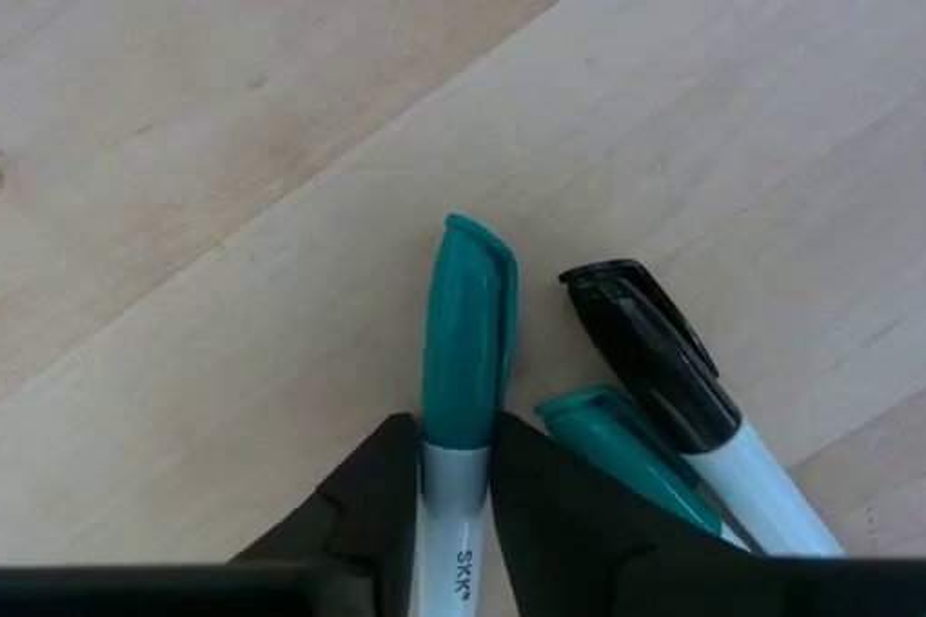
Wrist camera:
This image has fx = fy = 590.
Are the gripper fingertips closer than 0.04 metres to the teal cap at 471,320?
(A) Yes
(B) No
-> (A)
